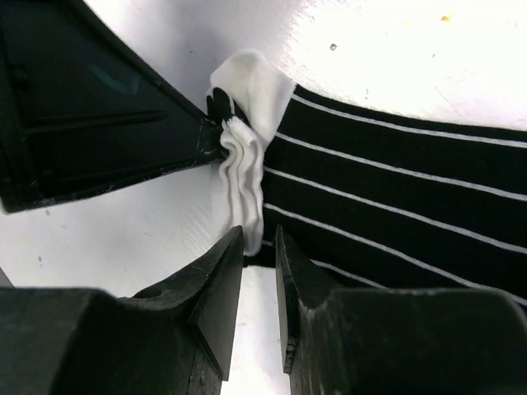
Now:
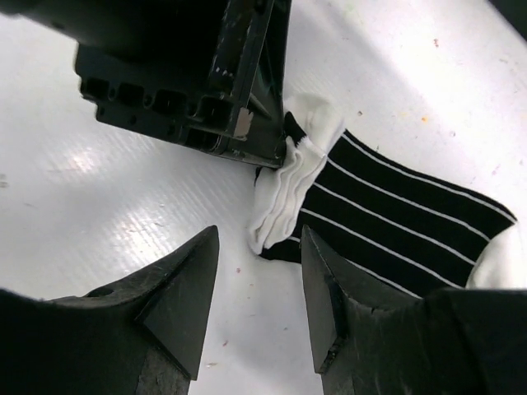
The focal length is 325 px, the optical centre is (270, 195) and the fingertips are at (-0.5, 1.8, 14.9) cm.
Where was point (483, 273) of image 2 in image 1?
out of view
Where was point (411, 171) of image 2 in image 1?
[412, 123]
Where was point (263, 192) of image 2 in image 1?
[216, 193]
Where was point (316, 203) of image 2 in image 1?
[280, 195]
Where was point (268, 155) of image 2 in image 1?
[186, 157]
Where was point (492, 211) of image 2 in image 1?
out of view
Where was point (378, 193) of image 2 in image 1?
[364, 168]
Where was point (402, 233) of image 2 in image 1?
[406, 221]
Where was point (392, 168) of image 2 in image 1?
[380, 124]
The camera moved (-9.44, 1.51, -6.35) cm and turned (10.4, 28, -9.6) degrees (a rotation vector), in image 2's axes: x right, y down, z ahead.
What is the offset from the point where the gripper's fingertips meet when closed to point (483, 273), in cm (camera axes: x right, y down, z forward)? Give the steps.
In image 1: out of view, so can't triangulate
Depth ≈ 19.7 cm
Right of the camera ≈ 13.1 cm
Down from the camera ≈ 4.8 cm
From the fingertips = (right, down, depth) − fingertips = (13.1, 4.8, 19.7) − (-0.5, 1.8, 14.9) = (13.6, 3.0, 4.8) cm
Between the fingers? no
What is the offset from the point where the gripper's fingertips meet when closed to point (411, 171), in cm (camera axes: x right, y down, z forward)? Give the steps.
In image 1: (412, 123)
Lens distortion: small
Corrected for the turn = (412, 123) rotated by (-10.4, -28, 9.6) degrees = (248, 197)
Shift in x = 248 − 411 = -163 px
Pixels from centre = 248 − 270 = -22 px
Depth = (focal length × move right − pixels from centre × move ahead) / shift = (325 × (-9.44) − (-22) × (-6.35)) / (-163) = (-3068 − 139.7) / (-163) = -3207.7 / (-163) = 19.7 cm
Right of the camera = (x − centre x) × depth / focal length = (411 − 270) × 19.7 / 325 = 8.5 cm
Down from the camera = (y − centre y) × depth / focal length = (171 − 195) × 19.7 / 325 = -1.5 cm
From the fingertips = (right, down, depth) − fingertips = (8.5, -1.5, 19.7) − (-0.5, 1.8, 14.9) = (9.0, -3.3, 4.8) cm
Between the fingers? no
